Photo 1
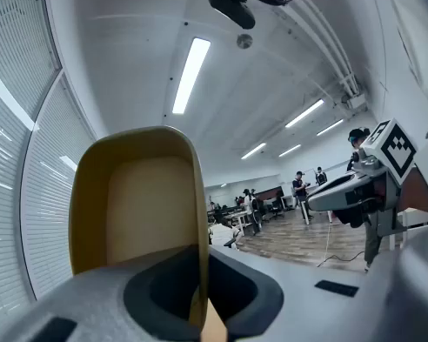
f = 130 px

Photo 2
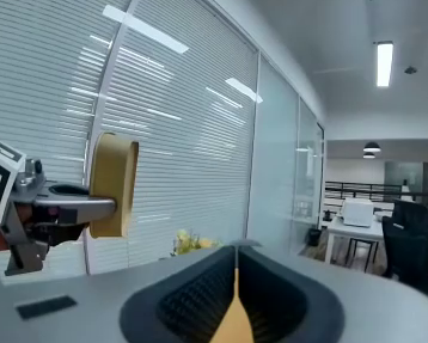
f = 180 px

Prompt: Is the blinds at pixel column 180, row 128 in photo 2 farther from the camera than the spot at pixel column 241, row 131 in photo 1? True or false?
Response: False.

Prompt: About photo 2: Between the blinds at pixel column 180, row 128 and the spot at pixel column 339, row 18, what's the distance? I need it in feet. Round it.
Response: Approx. 10 ft.

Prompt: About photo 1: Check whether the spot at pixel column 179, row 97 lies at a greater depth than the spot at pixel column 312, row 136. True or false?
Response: False.

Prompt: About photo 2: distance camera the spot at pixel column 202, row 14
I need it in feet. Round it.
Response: Approx. 3 ft.

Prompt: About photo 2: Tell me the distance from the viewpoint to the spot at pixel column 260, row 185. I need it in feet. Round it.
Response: Approx. 5 ft.

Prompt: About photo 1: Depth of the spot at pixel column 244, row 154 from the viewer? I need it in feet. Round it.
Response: Approx. 21 ft.

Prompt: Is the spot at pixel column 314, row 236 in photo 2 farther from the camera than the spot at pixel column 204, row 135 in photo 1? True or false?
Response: False.

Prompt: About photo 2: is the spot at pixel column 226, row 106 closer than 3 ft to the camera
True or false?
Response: False.

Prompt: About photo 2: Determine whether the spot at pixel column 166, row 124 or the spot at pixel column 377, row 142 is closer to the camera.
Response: The spot at pixel column 166, row 124.

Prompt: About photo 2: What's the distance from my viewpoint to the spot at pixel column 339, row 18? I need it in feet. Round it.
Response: Approx. 6 ft.

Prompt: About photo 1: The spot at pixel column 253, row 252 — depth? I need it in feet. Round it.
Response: Approx. 10 ft.

